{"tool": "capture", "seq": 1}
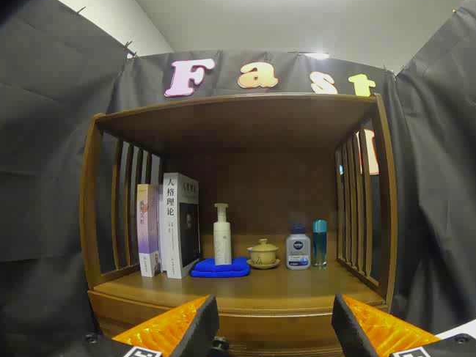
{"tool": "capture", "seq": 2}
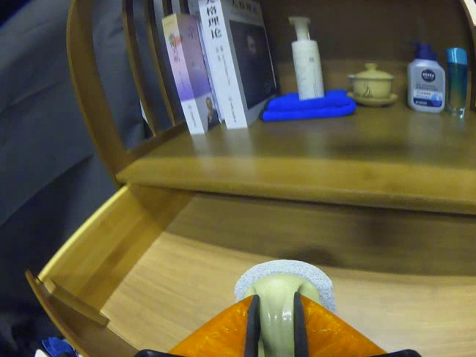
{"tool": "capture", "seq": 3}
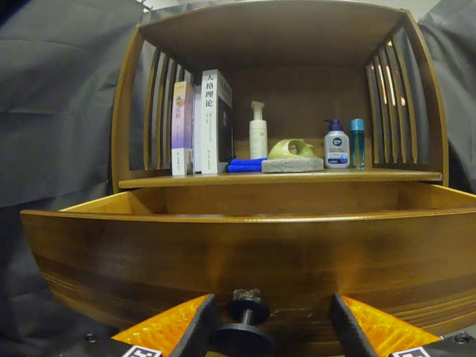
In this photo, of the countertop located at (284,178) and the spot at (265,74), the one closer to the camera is the countertop located at (284,178).
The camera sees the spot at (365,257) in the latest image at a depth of 12 cm.
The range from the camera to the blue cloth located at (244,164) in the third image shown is 52 cm.
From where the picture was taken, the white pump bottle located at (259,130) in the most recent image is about 57 cm away.
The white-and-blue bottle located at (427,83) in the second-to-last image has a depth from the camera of 25 cm.
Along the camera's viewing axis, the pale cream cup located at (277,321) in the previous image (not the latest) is 11 cm out.
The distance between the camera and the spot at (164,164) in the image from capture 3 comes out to 55 cm.
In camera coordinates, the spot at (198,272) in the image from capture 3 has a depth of 15 cm.
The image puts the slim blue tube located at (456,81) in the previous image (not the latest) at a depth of 23 cm.
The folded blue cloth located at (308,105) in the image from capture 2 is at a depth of 32 cm.
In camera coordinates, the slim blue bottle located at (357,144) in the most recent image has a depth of 54 cm.
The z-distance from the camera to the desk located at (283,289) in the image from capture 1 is 40 cm.
